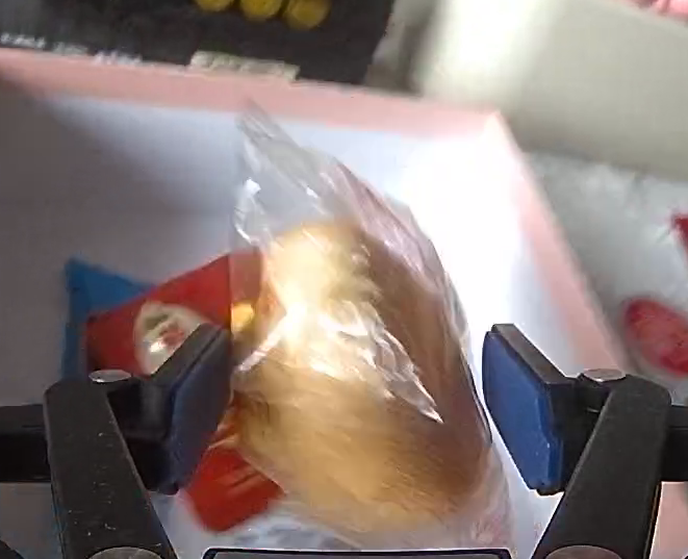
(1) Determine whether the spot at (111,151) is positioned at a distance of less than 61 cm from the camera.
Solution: Yes.
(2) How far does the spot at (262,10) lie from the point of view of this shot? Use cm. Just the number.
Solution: 31.5
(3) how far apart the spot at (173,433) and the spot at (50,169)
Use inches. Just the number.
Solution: 7.1
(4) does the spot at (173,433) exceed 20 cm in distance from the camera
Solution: No.
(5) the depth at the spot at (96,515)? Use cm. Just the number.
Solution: 7.3
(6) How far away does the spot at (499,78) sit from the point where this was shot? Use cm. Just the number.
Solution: 36.6
